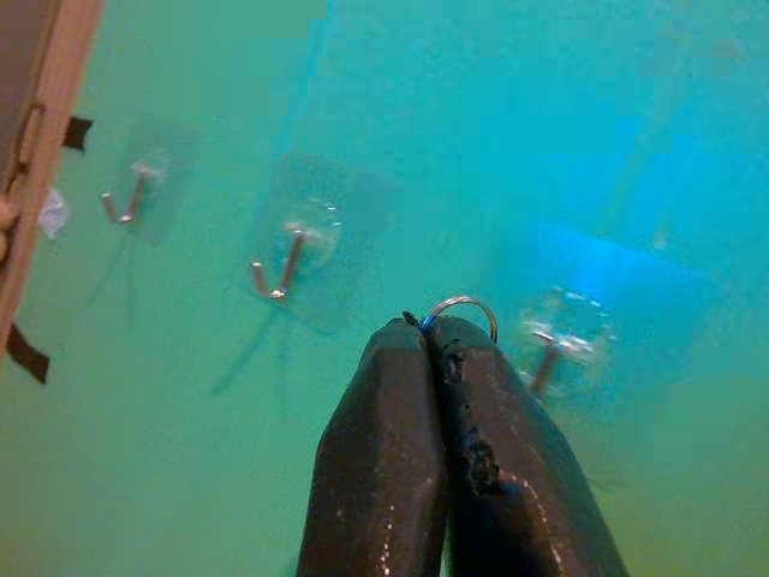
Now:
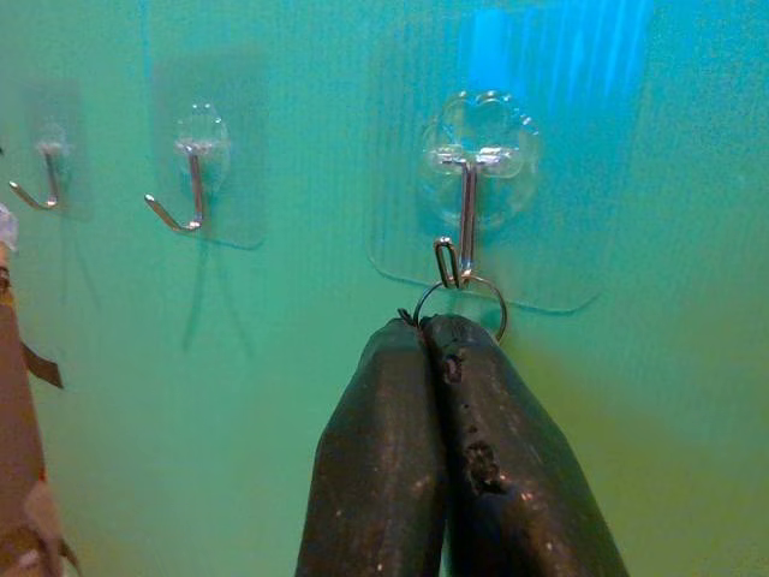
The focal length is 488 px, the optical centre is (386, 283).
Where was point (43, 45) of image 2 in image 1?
[181, 91]
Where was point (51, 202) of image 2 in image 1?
[126, 217]
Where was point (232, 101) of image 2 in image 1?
[353, 210]
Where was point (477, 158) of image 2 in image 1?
[562, 340]
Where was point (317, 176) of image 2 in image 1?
[412, 299]
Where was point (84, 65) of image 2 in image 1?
[216, 123]
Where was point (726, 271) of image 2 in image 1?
[736, 495]
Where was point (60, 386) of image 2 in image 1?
[43, 381]
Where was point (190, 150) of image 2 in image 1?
[297, 233]
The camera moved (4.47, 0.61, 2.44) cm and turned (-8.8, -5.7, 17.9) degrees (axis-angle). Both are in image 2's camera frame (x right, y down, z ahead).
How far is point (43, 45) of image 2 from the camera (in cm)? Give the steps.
In image 1: (181, 91)
Lens distortion: small
With the camera's turn undone = (181, 91) rotated by (8.8, 5.7, -17.9) degrees = (164, 79)
Disparity in x = 164 - 43 = 121 px
Pixels from centre = 164 - 386 = -222 px
Depth = (focal length * move right - pixels from centre * move ahead) / disparity = (488 * 4.47 - (-222) * 2.44) / 121 = (2181.36 - (-541.68)) / 121 = 2723.04 / 121 = 22.5 cm
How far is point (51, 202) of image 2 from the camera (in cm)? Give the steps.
In image 1: (126, 217)
Lens distortion: small
With the camera's turn undone = (126, 217) rotated by (8.8, 5.7, -17.9) degrees = (162, 220)
Disparity in x = 162 - 51 = 111 px
Pixels from centre = 162 - 386 = -224 px
Depth = (focal length * move right - pixels from centre * move ahead) / disparity = (488 * 4.47 - (-224) * 2.44) / 111 = (2181.36 - (-546.56)) / 111 = 2727.92 / 111 = 24.6 cm
